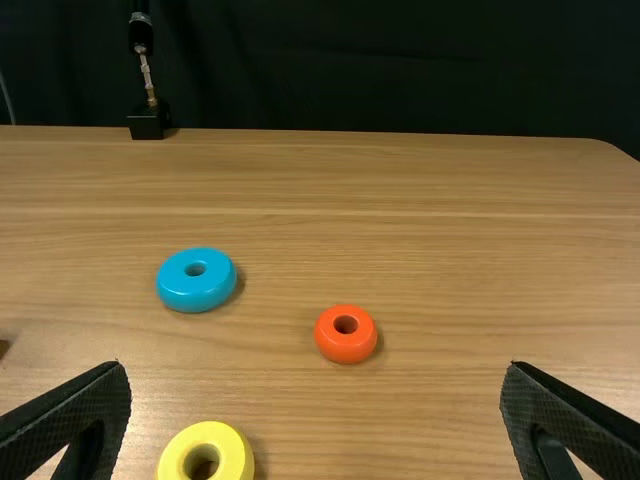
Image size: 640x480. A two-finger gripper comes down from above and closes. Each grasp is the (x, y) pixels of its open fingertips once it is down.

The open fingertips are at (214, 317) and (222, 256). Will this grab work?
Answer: Yes

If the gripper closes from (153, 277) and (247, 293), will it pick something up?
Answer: Yes

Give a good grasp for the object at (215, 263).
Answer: [[144, 297], [249, 274]]

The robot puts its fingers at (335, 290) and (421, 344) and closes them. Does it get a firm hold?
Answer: No

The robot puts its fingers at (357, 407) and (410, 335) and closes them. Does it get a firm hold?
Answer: No

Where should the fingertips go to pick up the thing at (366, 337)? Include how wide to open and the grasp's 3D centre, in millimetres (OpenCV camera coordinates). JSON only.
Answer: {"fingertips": [[299, 335], [389, 347]], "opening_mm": 64, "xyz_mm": [22, 71, 275]}

